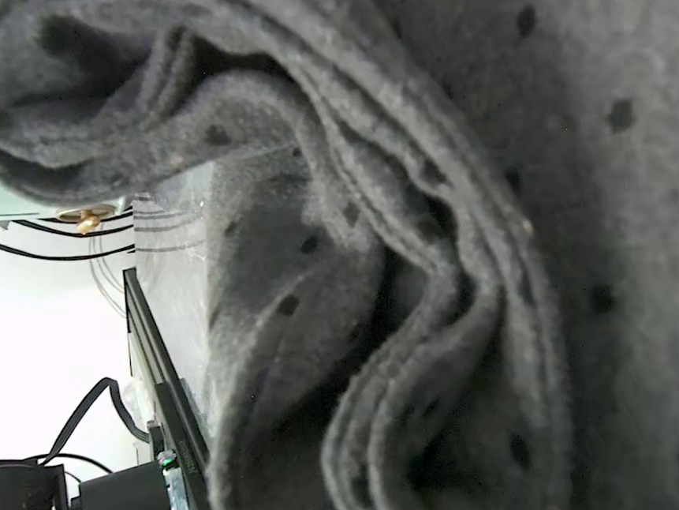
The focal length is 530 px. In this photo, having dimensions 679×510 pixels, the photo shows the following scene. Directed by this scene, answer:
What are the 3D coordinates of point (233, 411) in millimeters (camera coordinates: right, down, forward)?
(-17, 25, 92)

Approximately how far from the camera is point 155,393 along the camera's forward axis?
44.4cm

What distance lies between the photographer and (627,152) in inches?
2.28

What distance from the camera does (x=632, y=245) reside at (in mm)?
61

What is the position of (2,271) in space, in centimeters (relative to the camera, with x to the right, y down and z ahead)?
(-35.3, 1.6, 61.9)

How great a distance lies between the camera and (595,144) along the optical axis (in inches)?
2.42

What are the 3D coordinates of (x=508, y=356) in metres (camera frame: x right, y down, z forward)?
(0.026, 0.014, 0.078)

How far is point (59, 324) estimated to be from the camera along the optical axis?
0.660 m

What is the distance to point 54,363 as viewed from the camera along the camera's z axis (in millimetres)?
673

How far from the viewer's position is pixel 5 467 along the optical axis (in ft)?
1.125

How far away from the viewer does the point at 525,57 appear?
0.067 m

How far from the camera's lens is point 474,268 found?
75 millimetres
